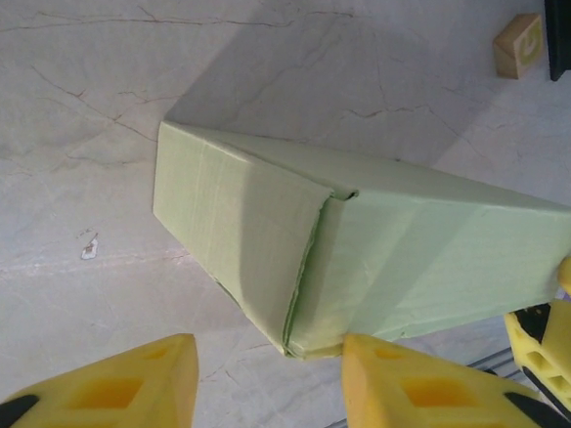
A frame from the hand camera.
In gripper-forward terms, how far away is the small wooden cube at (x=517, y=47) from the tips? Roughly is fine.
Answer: Approx. 20 centimeters.
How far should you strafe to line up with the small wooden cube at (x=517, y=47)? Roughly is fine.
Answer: Right: 16 centimeters.
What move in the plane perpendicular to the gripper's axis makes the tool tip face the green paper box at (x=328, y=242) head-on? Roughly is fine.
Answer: Right: 1 centimeter and up: 3 centimeters.
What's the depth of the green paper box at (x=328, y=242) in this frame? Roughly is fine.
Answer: Approx. 8 centimeters.
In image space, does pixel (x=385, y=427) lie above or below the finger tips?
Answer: In the picture, pixel (x=385, y=427) is below the finger tips.
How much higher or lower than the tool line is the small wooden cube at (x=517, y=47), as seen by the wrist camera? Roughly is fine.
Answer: Up: 6 centimeters.
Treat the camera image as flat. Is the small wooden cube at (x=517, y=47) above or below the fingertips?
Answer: In the camera image, the small wooden cube at (x=517, y=47) is above the fingertips.
